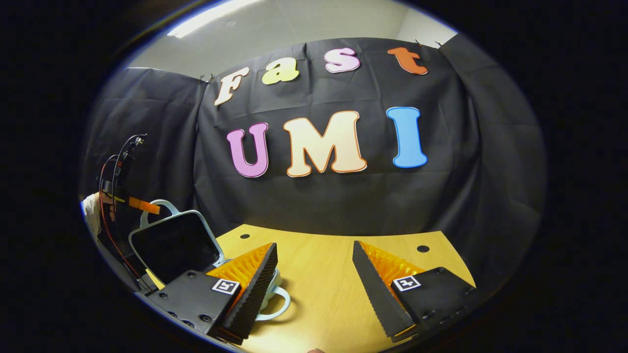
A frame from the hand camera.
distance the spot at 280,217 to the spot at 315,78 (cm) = 88.6
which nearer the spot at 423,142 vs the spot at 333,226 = spot at 423,142
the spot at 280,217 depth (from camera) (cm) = 82.8
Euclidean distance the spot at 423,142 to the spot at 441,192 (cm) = 28.5
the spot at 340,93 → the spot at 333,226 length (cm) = 75.1
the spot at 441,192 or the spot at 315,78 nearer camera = spot at 441,192
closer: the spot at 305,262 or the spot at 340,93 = spot at 305,262
